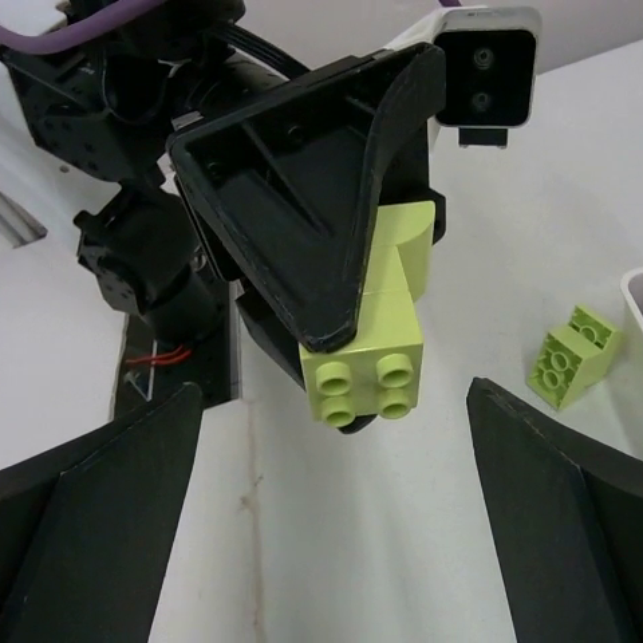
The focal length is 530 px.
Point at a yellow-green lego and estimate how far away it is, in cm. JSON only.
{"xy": [578, 354], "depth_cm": 32.8}
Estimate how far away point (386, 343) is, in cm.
13.3
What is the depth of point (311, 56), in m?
0.647
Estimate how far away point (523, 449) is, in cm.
10.1
